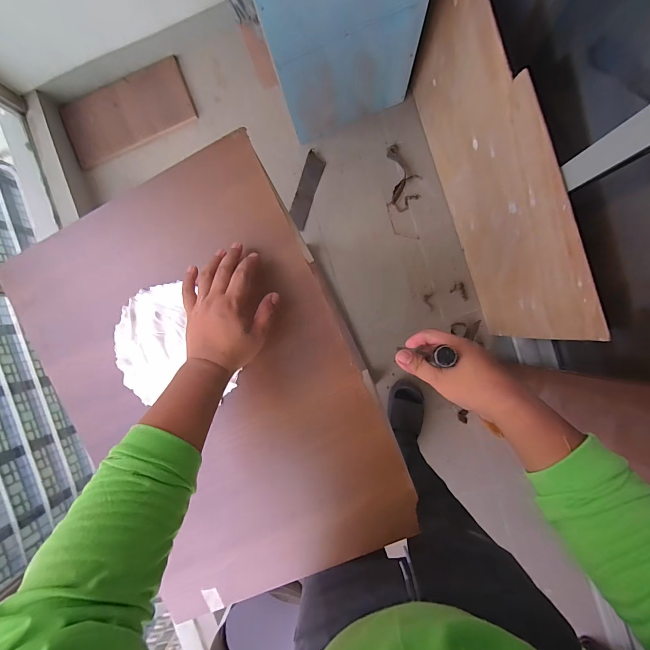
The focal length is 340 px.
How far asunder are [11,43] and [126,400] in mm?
1214

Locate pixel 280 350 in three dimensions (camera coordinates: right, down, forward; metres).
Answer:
(-0.063, 0.036, 0.464)

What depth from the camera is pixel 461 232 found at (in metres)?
1.055

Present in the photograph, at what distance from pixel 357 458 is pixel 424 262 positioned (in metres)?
0.796

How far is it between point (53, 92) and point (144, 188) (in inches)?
39.13

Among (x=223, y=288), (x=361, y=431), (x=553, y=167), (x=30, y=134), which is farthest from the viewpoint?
(x=30, y=134)

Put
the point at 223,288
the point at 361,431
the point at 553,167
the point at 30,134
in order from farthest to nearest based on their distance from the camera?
1. the point at 30,134
2. the point at 553,167
3. the point at 361,431
4. the point at 223,288

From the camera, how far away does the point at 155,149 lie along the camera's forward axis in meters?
1.121

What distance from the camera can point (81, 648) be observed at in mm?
194

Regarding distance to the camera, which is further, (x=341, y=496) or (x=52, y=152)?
(x=52, y=152)

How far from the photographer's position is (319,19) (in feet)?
2.366

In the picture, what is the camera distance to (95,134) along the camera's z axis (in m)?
1.108

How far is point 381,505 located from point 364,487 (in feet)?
0.106

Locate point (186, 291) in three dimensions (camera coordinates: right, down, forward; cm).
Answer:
(-17.3, -4.1, 41.8)

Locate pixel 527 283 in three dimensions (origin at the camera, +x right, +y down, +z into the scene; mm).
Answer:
(484, -95, 839)

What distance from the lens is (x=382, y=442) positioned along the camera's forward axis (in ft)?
1.462

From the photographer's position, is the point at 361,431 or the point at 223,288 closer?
the point at 223,288

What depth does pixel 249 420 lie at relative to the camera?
479 millimetres

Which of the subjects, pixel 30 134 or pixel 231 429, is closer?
pixel 231 429

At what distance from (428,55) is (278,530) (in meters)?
1.173

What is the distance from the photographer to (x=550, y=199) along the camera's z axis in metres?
0.705

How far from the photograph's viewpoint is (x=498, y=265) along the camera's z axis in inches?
36.53

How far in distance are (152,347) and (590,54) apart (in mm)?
1394
